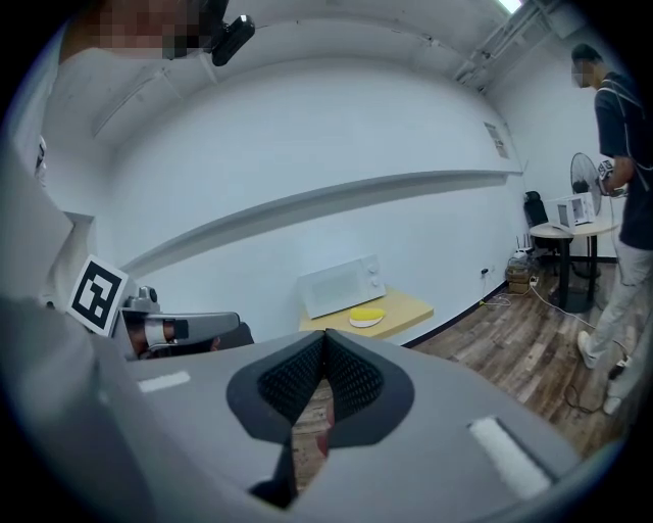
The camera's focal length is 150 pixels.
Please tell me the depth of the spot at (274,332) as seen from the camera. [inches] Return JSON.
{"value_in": 45.2}
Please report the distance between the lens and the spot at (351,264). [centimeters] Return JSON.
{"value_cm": 82.6}
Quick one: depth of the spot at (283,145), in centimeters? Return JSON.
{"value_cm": 98.1}
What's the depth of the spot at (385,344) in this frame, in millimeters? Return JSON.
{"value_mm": 85}
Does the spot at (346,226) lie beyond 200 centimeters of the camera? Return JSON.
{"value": false}
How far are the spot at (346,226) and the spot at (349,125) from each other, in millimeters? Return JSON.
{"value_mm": 842}
